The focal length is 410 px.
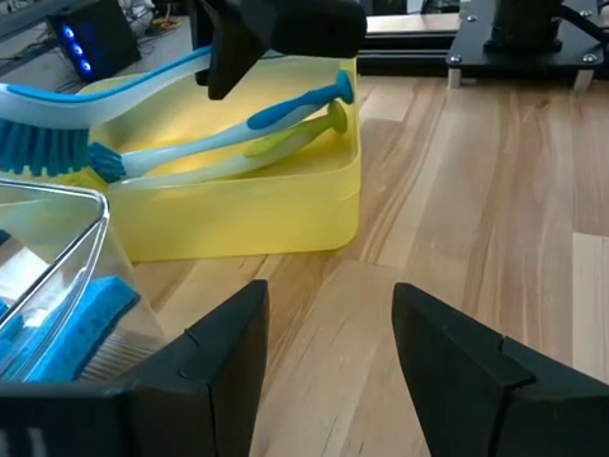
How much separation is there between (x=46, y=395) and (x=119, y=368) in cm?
22.0

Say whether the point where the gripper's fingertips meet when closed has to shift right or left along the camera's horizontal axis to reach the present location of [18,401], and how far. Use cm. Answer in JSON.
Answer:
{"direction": "left", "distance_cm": 3.3}

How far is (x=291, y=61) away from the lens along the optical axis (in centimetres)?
34.5

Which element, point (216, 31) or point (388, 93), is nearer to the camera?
point (216, 31)

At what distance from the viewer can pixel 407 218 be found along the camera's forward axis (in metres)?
0.28

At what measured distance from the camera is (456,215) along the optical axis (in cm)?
27.6

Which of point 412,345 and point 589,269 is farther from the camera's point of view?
point 589,269

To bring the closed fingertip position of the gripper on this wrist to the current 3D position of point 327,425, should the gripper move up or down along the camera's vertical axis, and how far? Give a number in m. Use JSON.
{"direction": "down", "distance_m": 0.072}

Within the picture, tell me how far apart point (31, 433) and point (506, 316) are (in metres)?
0.22

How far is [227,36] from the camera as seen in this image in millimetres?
246

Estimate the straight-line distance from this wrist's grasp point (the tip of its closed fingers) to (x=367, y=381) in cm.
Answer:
11.2

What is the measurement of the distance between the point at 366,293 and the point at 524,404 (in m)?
0.19

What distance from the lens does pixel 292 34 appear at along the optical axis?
0.20 meters

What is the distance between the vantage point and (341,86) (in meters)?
0.30

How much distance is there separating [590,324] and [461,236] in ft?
0.27

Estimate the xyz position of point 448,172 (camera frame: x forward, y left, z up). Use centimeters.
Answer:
(31.0, -10.8, 4.3)

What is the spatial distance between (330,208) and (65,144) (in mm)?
168

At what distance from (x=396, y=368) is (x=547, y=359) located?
0.485ft

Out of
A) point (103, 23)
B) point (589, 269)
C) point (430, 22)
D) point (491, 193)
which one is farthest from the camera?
point (103, 23)

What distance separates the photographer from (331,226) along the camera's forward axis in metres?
0.26

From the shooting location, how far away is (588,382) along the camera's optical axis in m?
0.06

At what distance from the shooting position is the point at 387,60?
1.434ft

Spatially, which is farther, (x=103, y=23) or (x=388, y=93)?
(x=103, y=23)

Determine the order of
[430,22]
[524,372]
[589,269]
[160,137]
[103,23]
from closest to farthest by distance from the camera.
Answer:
1. [524,372]
2. [589,269]
3. [160,137]
4. [430,22]
5. [103,23]

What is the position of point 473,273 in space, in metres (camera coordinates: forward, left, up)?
(0.239, -0.099, -0.026)

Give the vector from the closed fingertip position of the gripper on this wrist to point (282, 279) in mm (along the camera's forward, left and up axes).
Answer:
(152, 23, -13)

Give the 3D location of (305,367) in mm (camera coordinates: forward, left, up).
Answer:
(214, 0, -73)
